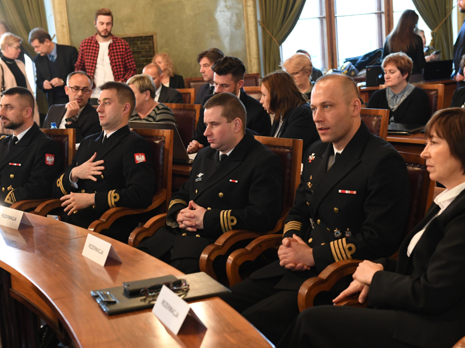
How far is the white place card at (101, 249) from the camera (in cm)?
171.4
